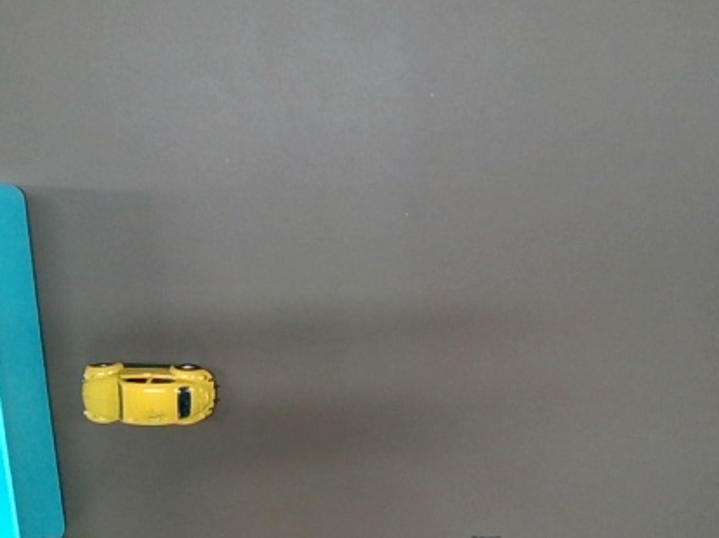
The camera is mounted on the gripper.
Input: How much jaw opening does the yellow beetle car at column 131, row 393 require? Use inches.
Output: 1.9 inches
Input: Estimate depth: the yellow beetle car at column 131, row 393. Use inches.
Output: 20.6 inches
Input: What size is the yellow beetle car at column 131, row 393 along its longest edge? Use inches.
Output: 4.1 inches
